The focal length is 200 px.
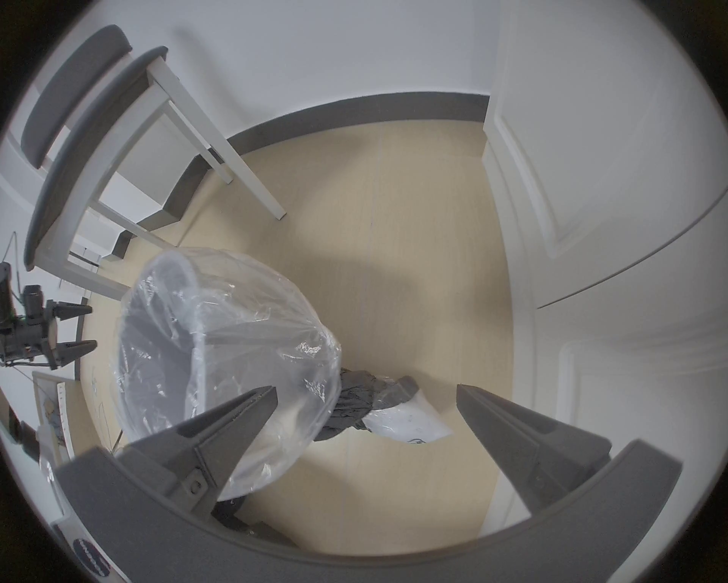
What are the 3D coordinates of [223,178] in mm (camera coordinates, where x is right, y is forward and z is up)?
(-497, 541, 396)

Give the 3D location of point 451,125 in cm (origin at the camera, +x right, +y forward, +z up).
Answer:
(25.8, 44.8, 49.3)

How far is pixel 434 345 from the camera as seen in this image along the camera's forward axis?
0.301 meters

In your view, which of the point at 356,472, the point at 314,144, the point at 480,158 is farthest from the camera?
the point at 314,144

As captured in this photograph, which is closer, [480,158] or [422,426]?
[422,426]

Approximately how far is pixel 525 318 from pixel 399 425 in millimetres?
229

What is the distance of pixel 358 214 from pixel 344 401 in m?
0.349

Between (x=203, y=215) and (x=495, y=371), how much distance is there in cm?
91.8

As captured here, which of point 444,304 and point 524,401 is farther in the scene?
point 444,304

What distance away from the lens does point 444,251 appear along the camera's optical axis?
1.123 feet

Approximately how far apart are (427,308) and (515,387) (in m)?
0.191

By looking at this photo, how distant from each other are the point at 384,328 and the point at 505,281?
0.762ft

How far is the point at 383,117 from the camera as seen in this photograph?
19.11 inches

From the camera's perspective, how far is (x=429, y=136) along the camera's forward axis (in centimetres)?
44.4

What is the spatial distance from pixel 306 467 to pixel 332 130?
0.881 m

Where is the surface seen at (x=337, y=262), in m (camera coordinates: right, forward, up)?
(-0.053, 0.381, 0.058)

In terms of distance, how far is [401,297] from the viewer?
1.103ft

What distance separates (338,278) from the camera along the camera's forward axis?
0.371 metres

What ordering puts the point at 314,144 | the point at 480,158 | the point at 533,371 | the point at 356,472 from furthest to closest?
the point at 314,144, the point at 480,158, the point at 356,472, the point at 533,371

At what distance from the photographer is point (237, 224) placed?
479 millimetres

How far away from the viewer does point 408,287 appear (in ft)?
1.110

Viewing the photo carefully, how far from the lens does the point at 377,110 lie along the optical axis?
468 mm

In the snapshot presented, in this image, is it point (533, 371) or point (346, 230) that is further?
point (346, 230)
